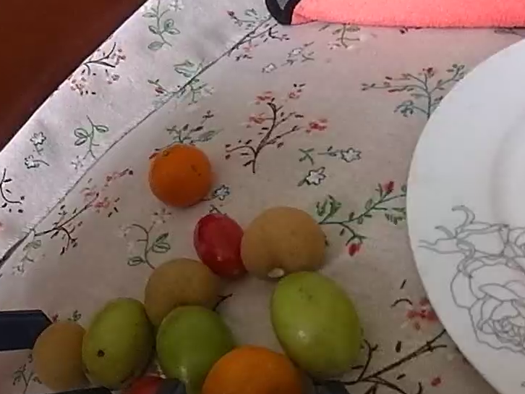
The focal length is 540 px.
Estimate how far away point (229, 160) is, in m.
0.26
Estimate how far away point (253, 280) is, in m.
0.21
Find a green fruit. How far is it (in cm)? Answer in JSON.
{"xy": [313, 316], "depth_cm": 16.4}
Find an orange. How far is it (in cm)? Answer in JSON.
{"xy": [253, 391], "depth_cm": 15.2}
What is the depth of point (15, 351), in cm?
24.8
